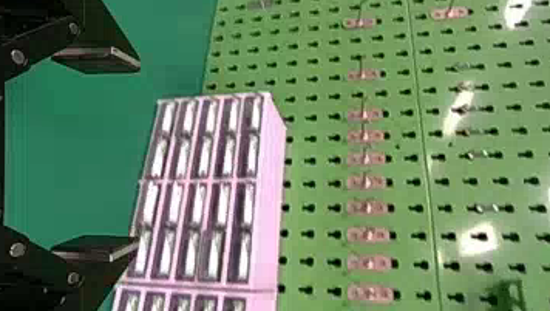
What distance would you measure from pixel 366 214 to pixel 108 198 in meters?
0.440

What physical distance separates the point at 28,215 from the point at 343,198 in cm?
48.7

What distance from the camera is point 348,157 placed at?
671 millimetres

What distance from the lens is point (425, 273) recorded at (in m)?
0.559

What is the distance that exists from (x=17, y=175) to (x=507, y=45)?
86.8cm

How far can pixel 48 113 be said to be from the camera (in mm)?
417

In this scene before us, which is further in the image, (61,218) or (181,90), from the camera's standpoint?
(181,90)

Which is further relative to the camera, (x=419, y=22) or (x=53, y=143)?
(x=419, y=22)

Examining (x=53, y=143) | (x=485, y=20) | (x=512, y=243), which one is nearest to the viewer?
(x=53, y=143)

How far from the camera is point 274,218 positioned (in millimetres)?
611

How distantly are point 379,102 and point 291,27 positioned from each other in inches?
12.13

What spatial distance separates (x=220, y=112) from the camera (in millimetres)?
595

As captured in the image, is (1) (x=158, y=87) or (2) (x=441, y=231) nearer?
(2) (x=441, y=231)

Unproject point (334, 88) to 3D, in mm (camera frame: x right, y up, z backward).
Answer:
(132, 147, -737)

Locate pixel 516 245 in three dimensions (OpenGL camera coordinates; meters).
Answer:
(0.404, -0.150, -0.541)

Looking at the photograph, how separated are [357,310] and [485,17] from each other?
26.37 inches

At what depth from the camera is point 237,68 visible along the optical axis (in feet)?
2.723

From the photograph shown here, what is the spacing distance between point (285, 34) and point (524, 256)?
0.674 meters

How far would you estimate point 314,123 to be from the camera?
0.716 m

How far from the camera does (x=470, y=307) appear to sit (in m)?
0.526

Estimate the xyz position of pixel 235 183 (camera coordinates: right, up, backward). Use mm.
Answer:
(-63, -45, -539)

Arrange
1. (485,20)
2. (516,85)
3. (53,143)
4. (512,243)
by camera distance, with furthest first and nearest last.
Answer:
1. (485,20)
2. (516,85)
3. (512,243)
4. (53,143)

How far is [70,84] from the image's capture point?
448 millimetres
